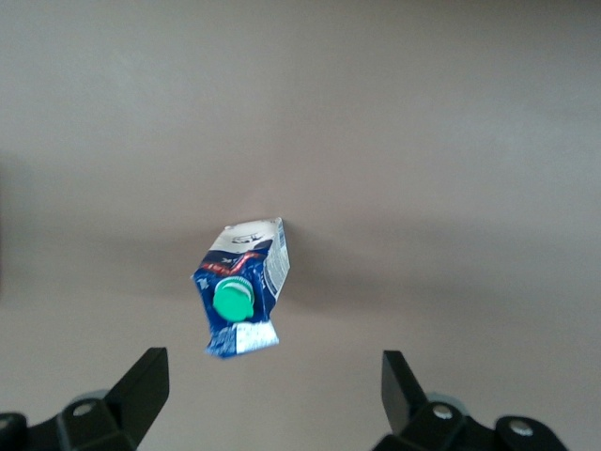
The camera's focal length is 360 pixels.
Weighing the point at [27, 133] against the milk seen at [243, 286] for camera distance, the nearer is the milk seen at [243, 286].
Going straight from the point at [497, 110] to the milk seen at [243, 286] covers 14.8 inches.
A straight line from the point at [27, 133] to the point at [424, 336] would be 23.1 inches long.
